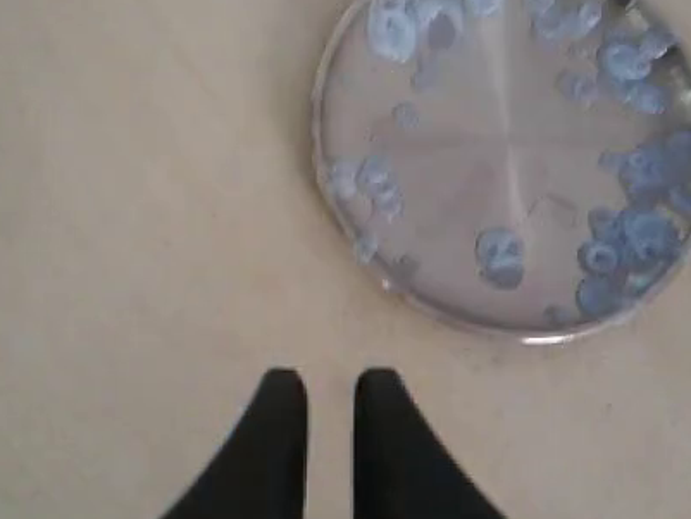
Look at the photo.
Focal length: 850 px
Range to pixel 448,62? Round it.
Depth: 17 in.
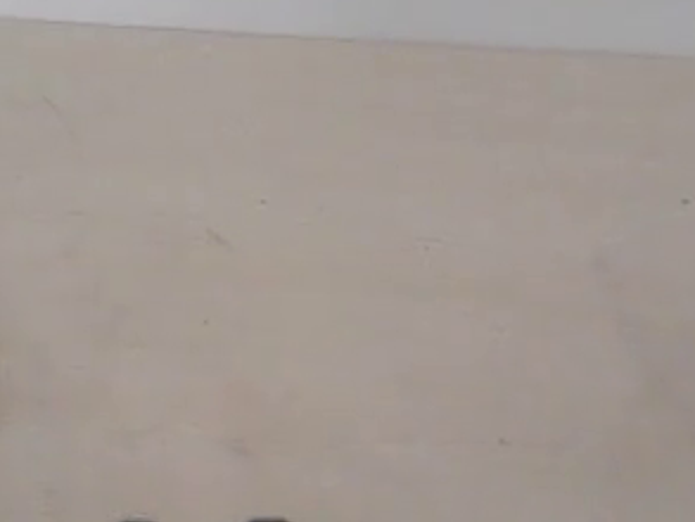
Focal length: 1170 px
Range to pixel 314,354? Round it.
Depth: 17 in.
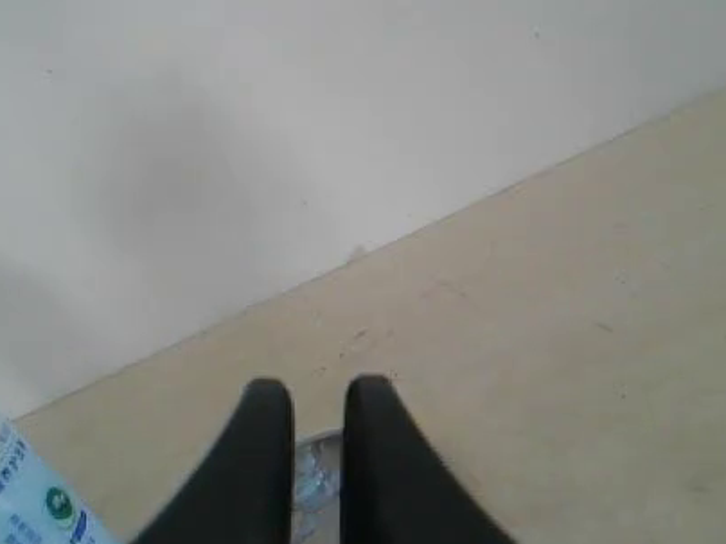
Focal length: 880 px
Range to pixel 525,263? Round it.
Depth: 24 in.
